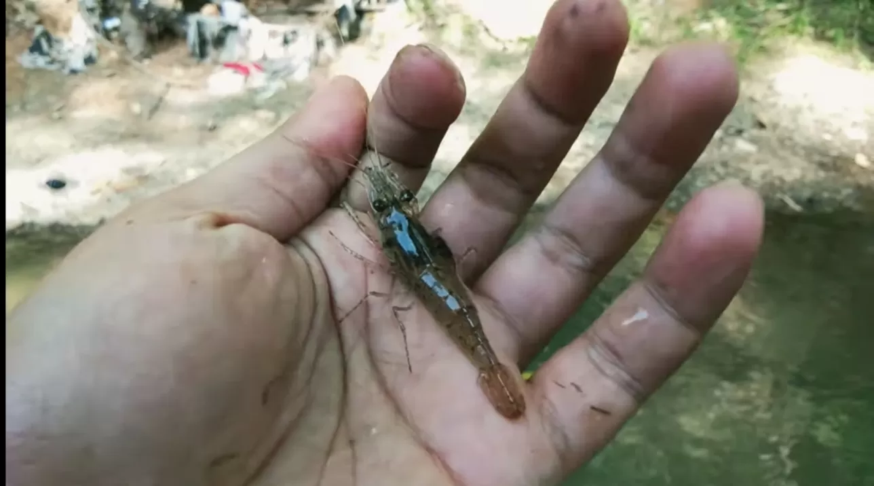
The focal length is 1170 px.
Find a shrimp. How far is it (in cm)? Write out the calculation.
Location: (438, 284)
Edges: (368, 167), (518, 417)
Size in pixels = √((518 − 368)² + (417 − 167)²) = 292 px
Physical size ≈ 5.4 cm
Depth = focal length × physical size ÷ size in pixels = 1170 × 5.4 ÷ 292 = 21.6 cm
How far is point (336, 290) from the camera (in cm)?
20.8
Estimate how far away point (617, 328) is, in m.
0.207
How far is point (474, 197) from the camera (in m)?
0.221
